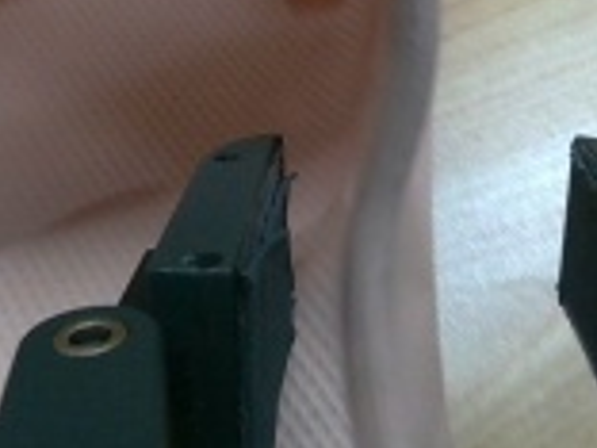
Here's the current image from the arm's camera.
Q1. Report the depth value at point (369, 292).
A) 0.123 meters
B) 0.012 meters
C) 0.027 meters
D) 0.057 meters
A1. A

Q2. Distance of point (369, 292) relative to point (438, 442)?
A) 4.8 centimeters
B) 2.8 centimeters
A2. B

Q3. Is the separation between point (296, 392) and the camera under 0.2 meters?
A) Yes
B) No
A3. A

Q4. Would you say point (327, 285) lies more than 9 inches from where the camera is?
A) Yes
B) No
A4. B

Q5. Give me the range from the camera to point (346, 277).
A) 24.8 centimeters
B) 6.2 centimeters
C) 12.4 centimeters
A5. C

